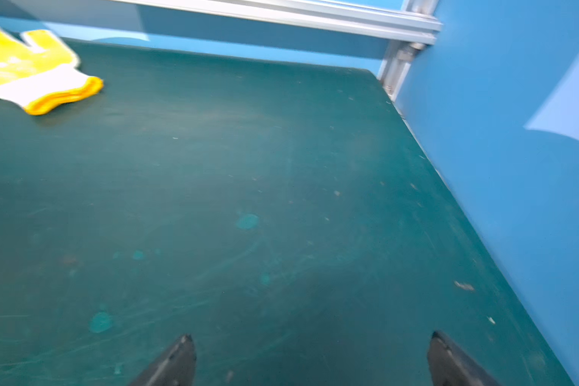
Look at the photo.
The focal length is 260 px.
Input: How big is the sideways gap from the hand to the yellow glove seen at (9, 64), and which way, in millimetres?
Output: left by 346 mm
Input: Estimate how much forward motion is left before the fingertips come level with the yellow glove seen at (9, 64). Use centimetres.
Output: 26.8 cm
